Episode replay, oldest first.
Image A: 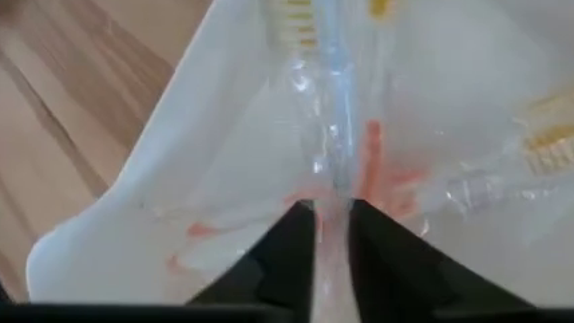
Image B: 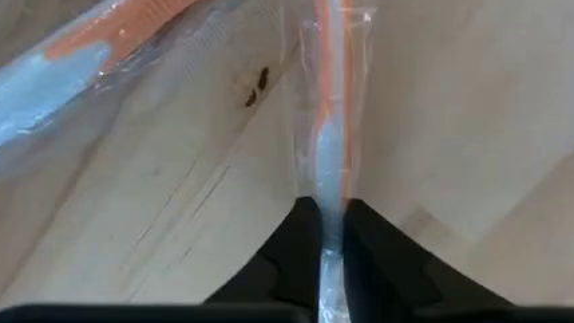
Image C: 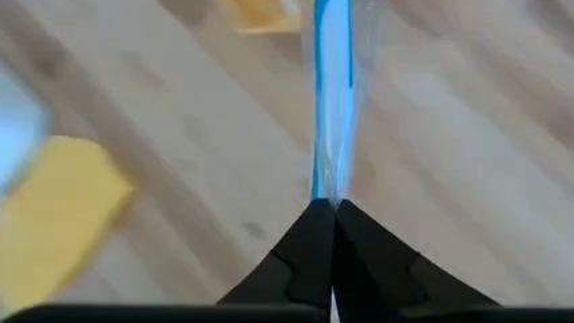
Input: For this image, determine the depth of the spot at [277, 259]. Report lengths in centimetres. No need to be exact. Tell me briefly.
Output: Around 7cm.
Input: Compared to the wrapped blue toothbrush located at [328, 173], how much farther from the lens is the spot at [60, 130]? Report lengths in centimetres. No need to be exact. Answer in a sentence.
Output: The gap is 29cm.
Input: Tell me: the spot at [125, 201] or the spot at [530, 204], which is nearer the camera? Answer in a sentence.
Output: The spot at [530, 204] is in front.
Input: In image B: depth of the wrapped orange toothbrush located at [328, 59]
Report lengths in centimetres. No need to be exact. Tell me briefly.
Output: 9cm or so.
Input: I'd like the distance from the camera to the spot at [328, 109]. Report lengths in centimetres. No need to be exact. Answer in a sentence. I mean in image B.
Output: The depth is 9cm.
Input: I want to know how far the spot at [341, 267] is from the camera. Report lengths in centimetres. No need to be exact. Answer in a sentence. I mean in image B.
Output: It's roughly 10cm from the lens.
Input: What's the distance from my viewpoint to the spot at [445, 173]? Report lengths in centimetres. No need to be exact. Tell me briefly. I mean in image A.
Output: Depth: 16cm.
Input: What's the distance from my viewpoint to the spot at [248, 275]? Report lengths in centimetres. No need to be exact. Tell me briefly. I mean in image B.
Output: Depth: 7cm.
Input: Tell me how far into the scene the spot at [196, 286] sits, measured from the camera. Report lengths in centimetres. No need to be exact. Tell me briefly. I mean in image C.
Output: 37cm or so.
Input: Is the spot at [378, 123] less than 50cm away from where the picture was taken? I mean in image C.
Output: yes
